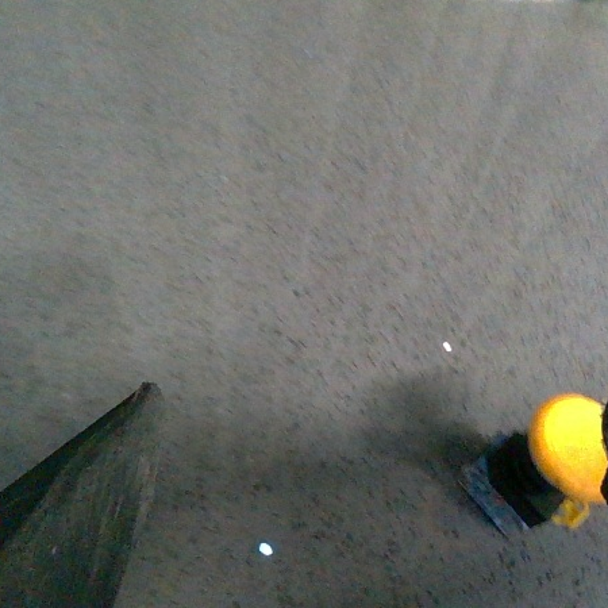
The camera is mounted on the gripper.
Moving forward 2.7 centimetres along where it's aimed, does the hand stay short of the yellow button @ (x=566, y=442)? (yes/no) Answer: yes
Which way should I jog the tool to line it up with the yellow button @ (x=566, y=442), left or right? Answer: right
